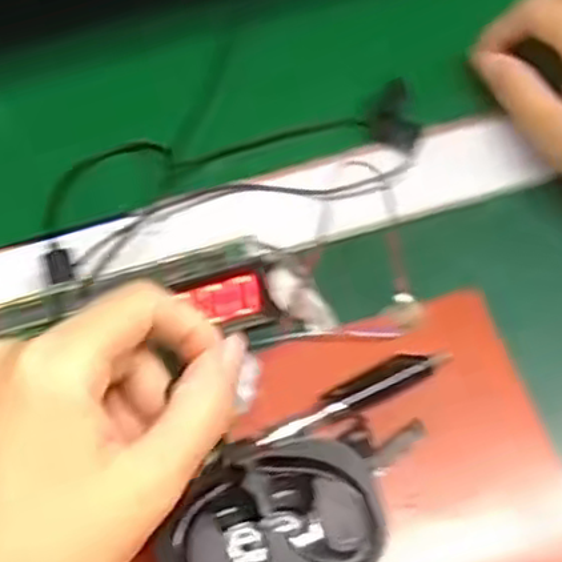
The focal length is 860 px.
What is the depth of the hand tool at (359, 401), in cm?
36.8
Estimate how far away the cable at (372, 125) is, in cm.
43.4
